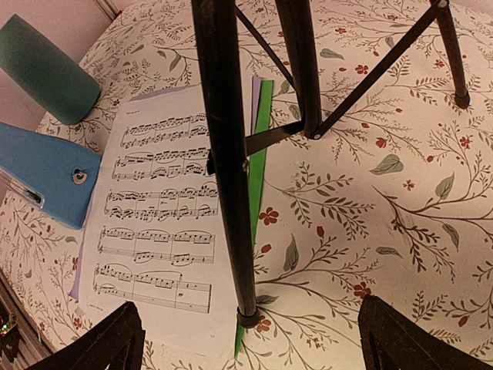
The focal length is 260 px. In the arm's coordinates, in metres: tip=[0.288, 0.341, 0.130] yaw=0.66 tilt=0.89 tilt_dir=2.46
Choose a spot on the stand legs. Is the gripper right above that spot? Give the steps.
Stand legs: pixel (225, 155)
Where the gripper would land: (292, 302)
Error right in the image: about 0.000 m
Error up in the image: about 0.057 m
Image right, in the arm's axes = (cos(yaw), sin(yaw)) = (cos(0.66), sin(0.66)) = (0.790, 0.613)
Image up, in the arm's axes = (-sin(yaw), cos(yaw)) = (-0.613, 0.790)
Move = error right * image right + error up * image up = 0.000 * (0.790, 0.613) + 0.057 * (-0.613, 0.790) = (-0.035, 0.045) m
Goal = tip + move = (0.288, 0.341) + (-0.035, 0.045) = (0.253, 0.386) m
Distance to move = sqrt((-0.035)^2 + 0.045^2) = 0.057 m
Lined up (within 0.02 m)? 0.057 >= 0.02, so no
